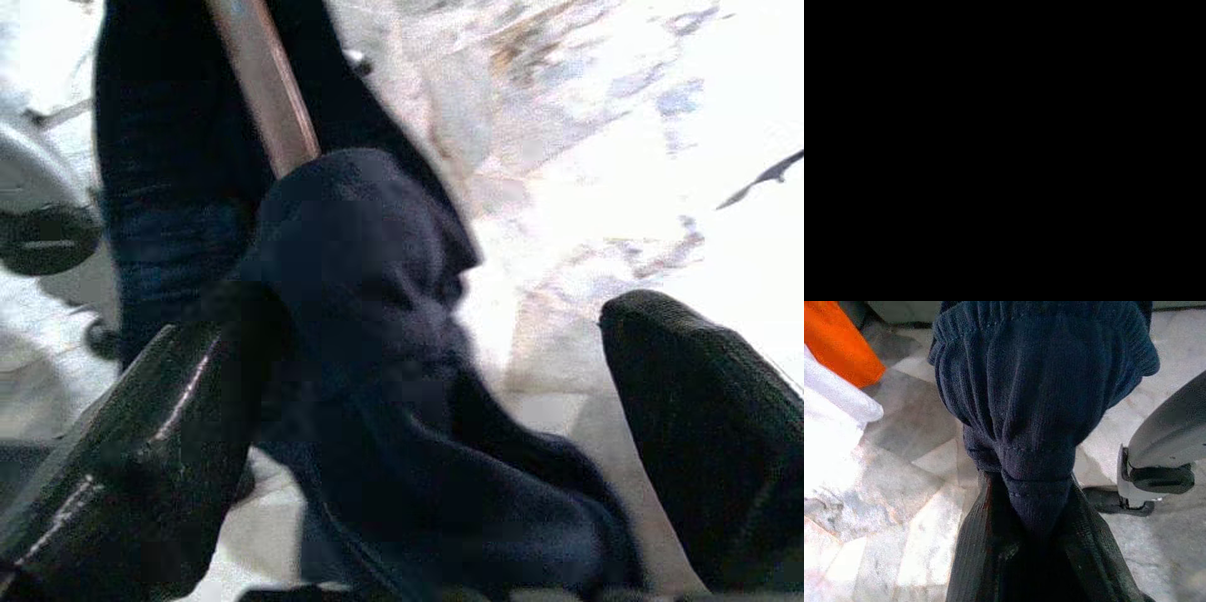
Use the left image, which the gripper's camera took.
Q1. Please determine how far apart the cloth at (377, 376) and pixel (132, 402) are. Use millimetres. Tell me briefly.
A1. The real-world distance between the cloth at (377, 376) and pixel (132, 402) is approximately 36 millimetres.

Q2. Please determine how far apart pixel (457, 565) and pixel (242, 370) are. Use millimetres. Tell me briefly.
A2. The real-world distance between pixel (457, 565) and pixel (242, 370) is approximately 42 millimetres.

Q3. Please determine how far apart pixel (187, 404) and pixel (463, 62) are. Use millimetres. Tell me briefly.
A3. The real-world distance between pixel (187, 404) and pixel (463, 62) is approximately 1110 millimetres.

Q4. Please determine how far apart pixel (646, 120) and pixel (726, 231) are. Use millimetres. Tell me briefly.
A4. The real-world distance between pixel (646, 120) and pixel (726, 231) is approximately 283 millimetres.

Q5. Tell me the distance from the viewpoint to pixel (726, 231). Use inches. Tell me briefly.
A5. The depth of pixel (726, 231) is 39.6 inches.

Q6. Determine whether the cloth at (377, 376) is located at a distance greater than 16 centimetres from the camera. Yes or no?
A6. No

